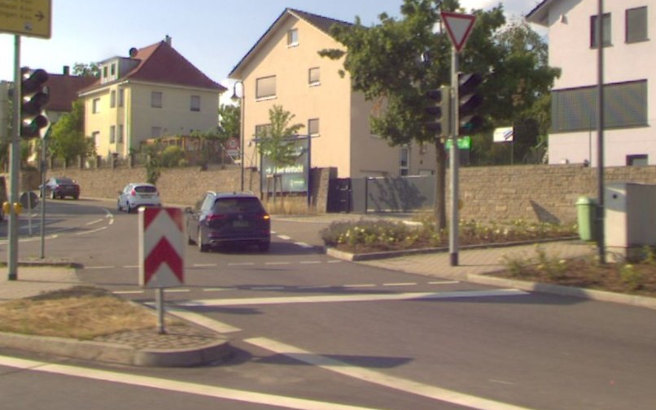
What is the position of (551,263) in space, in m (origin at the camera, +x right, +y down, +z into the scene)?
(3.92, 1.00, 14.39)

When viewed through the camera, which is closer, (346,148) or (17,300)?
(17,300)

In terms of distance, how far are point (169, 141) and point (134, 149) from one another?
3805 mm

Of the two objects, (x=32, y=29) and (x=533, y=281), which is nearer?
(x=533, y=281)

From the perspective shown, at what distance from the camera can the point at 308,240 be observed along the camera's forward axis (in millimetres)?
23058

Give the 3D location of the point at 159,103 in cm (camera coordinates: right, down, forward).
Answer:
(-1384, -800, 6466)

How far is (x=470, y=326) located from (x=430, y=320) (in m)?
0.57

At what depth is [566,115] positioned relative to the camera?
1375 inches

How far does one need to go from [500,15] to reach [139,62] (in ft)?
169

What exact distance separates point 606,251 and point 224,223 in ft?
28.1

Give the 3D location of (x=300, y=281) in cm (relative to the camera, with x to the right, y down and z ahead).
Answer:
(-47, 121, 1329)

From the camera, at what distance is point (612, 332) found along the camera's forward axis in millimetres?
8716

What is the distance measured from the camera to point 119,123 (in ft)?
210

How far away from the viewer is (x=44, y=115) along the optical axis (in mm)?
16128

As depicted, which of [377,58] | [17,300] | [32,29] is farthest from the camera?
[377,58]

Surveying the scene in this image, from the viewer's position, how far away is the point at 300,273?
14307mm

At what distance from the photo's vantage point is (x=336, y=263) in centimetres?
1628

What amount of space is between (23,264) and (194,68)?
2101 inches

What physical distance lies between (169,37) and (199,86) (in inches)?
222

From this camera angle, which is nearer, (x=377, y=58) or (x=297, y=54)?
(x=377, y=58)

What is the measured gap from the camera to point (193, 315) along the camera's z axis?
987cm

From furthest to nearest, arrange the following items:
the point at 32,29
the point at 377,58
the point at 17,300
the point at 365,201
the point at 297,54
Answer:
the point at 297,54
the point at 365,201
the point at 377,58
the point at 32,29
the point at 17,300

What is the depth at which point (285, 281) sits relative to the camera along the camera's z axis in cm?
1331
